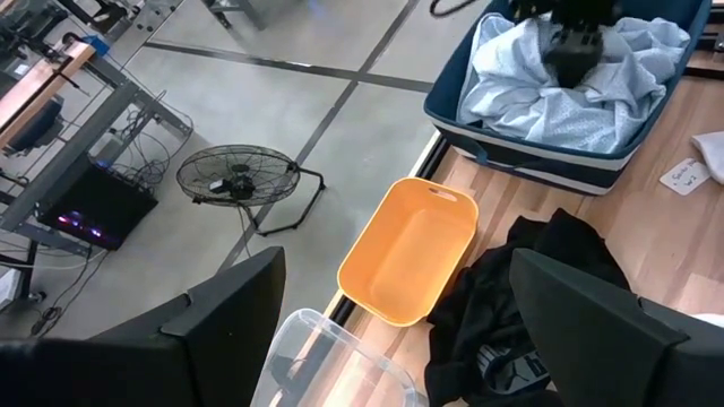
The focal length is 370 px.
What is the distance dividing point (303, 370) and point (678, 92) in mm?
713

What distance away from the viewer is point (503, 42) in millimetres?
521

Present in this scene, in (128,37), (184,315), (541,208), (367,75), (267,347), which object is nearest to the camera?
(184,315)

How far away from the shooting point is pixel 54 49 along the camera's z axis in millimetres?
2365

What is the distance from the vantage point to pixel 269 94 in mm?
2617

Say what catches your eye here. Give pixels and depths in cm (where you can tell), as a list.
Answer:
- floor fan (239, 182): 164.6 cm
- clear bin (329, 362)

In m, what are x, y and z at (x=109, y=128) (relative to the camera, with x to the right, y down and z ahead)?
(-1.906, -0.586, 2.703)

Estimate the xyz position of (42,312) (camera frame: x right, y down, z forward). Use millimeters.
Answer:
(-2227, 731, 2502)

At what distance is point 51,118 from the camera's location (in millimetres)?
2590

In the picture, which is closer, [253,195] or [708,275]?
[708,275]

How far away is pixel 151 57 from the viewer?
13.189 ft

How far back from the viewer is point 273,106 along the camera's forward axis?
252.4cm

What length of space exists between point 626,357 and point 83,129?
321.5 cm

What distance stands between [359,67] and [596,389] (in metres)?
2.435

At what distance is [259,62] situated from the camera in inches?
114.90

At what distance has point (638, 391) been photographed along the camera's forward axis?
0.205 feet

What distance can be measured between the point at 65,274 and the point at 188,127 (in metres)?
1.387

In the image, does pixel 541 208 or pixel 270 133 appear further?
pixel 270 133
